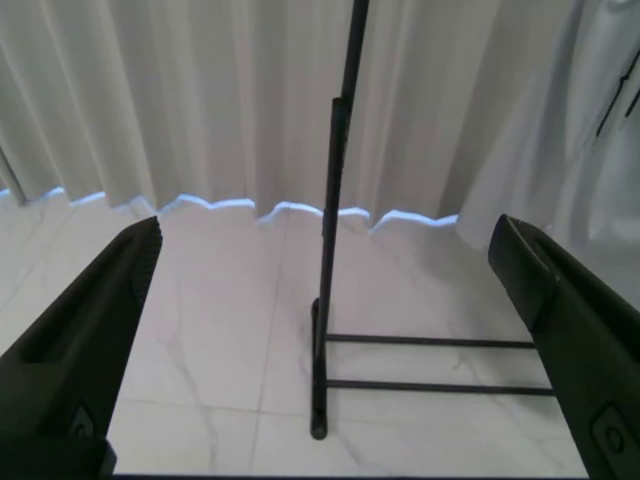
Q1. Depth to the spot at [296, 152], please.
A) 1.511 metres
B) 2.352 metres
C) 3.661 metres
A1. A

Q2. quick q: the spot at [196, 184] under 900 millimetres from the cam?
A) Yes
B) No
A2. B

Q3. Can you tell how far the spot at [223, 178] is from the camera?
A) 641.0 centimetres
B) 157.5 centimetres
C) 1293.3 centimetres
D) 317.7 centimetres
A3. B

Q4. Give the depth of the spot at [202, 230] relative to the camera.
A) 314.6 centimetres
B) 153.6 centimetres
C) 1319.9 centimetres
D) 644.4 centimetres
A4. B

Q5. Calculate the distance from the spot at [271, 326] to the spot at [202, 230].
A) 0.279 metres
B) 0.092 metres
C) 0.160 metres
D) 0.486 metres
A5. D

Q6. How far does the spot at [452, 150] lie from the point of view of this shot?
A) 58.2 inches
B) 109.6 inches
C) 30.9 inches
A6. A

